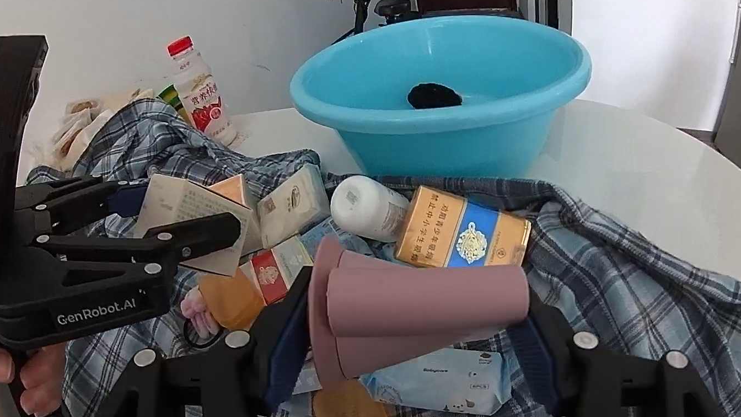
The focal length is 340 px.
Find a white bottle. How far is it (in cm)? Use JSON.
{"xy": [365, 202], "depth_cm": 21.3}
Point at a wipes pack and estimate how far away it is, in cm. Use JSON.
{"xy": [437, 378], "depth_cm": 17.2}
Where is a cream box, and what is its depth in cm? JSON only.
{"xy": [188, 202], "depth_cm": 14.1}
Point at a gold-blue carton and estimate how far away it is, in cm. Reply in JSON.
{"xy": [464, 235], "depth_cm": 22.1}
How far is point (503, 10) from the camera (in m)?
3.526
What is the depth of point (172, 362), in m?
0.062
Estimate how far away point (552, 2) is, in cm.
200.8
